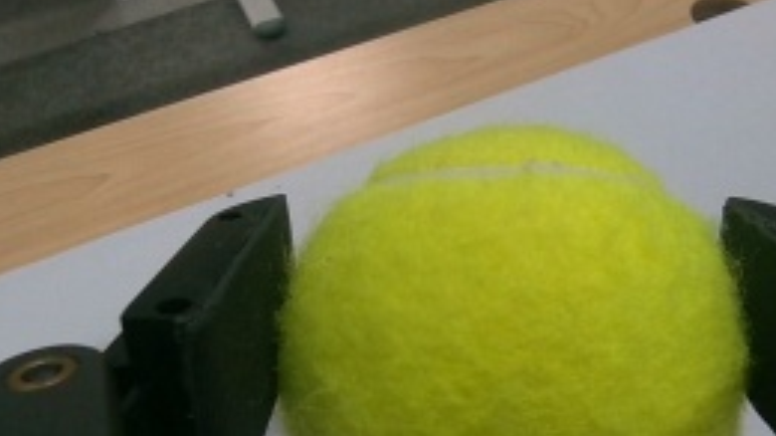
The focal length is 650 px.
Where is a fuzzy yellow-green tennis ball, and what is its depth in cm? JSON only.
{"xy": [517, 356], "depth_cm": 8.2}
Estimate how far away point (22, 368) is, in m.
0.07
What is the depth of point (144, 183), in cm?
34.9
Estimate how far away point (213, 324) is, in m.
0.08
